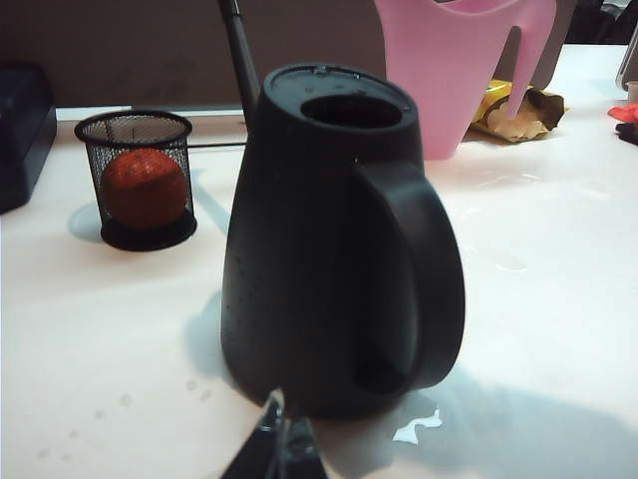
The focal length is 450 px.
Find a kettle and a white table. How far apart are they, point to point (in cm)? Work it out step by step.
Kettle: at (339, 240), depth ≈ 21.2 cm
White table: at (538, 300), depth ≈ 37.7 cm
Difference across the image ≈ 17.6 cm
Depth difference = 37.7 - 21.2 = 16.5 cm
Straight-line distance = √(difference across the image² + depth difference²) = √(17.6² + 16.5²) = 24.1 cm
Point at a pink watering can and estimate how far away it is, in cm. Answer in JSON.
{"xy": [469, 70], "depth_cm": 55.5}
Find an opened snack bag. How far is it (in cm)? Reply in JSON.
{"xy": [519, 127], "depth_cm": 73.2}
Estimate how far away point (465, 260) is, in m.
0.421
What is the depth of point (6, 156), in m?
0.419
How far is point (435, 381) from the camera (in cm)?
20.2
